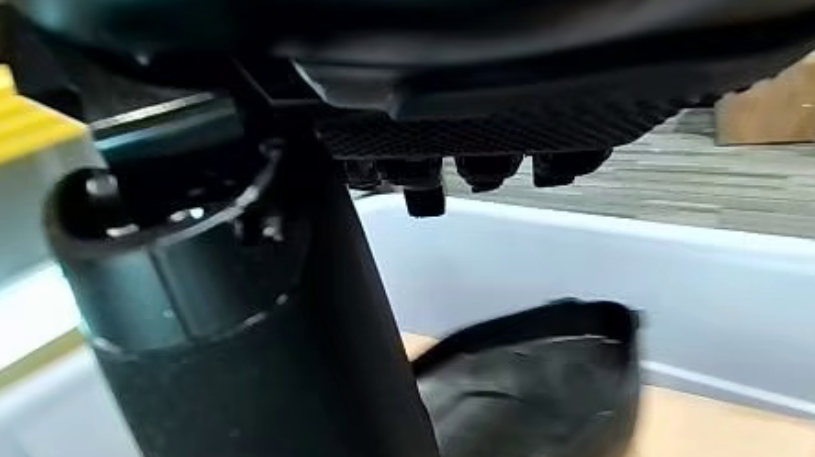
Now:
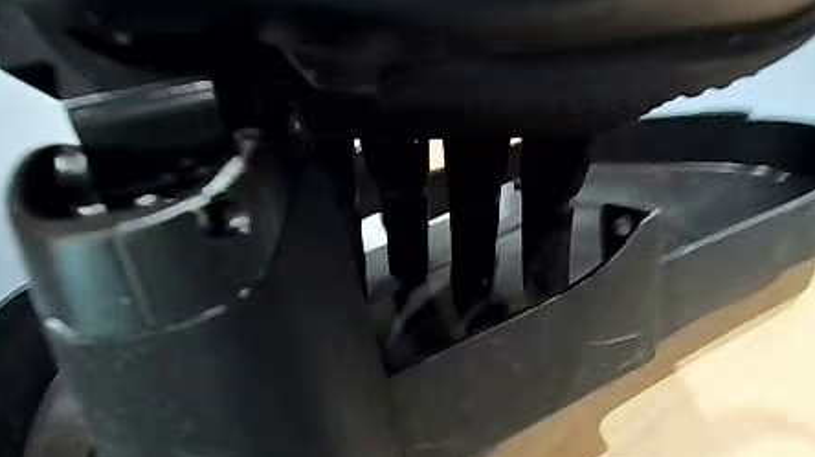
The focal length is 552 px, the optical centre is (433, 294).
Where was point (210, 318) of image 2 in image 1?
on the gripper
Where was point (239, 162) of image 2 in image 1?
moved
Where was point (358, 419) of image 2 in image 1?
on the gripper
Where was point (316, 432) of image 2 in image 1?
on the gripper
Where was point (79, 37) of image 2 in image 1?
on the gripper
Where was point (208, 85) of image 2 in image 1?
on the gripper
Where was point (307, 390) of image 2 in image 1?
on the gripper
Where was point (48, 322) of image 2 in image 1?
on the gripper
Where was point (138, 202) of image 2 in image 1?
on the gripper
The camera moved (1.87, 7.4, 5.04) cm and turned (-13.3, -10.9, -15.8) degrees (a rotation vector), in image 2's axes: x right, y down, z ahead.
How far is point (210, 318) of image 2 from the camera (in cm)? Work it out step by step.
Same point in image 1: it moves with the camera, so can't triangulate
Depth by eye ≈ 5.9 cm
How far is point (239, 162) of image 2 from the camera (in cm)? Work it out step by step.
Same point in image 1: it moved, so can't triangulate
Depth by eye ≈ 5.5 cm
